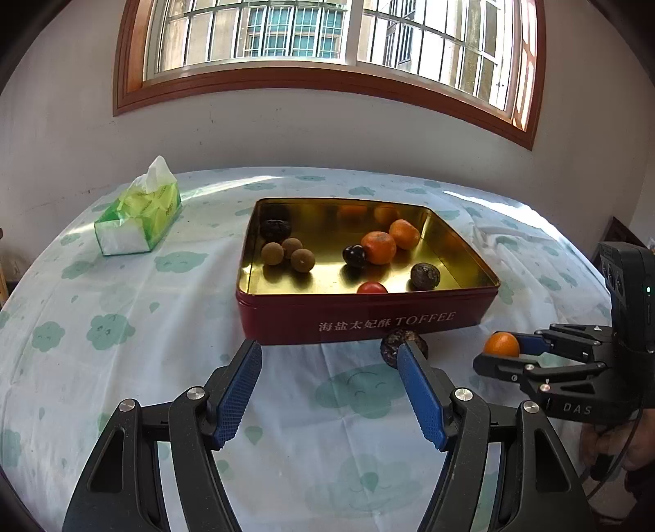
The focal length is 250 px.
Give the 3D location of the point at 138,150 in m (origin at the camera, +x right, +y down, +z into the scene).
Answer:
(-0.606, -0.404, 0.556)

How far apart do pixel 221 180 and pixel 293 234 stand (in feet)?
0.964

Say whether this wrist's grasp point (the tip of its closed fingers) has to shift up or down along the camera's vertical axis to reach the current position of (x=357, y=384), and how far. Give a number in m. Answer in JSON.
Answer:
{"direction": "down", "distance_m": 0.043}

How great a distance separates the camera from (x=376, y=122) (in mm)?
637

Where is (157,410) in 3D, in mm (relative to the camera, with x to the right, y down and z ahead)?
(-61, 47, 65)

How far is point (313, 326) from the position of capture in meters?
0.182

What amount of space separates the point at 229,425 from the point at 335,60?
89.8 cm

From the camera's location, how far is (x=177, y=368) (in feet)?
0.514

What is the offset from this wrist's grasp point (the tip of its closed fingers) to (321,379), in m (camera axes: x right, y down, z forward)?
(-0.005, 0.039, 0.041)

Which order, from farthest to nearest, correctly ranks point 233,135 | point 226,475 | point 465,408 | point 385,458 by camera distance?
point 233,135 → point 385,458 → point 226,475 → point 465,408

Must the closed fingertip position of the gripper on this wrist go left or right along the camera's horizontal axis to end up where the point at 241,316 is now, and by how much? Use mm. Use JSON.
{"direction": "left", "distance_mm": 63}

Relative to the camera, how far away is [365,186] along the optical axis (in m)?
0.528

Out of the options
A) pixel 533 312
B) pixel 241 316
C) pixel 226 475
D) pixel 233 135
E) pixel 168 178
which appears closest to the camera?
pixel 226 475

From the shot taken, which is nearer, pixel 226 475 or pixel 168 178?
pixel 226 475

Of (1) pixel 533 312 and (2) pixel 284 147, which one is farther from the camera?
(2) pixel 284 147

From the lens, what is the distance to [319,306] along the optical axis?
17.0 cm

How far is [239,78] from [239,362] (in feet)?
2.410

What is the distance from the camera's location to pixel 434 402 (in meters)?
0.072

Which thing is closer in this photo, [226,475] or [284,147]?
[226,475]

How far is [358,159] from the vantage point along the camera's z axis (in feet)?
2.306

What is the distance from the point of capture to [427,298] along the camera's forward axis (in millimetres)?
184

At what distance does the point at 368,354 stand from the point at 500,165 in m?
0.973

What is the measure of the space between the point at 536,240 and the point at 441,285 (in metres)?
0.417

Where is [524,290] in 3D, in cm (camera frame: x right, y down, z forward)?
(27.8, 1.9, 28.0)

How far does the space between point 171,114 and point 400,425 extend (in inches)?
33.98

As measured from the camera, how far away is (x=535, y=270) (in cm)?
33.7

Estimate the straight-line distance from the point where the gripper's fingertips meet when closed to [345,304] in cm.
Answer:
4.7
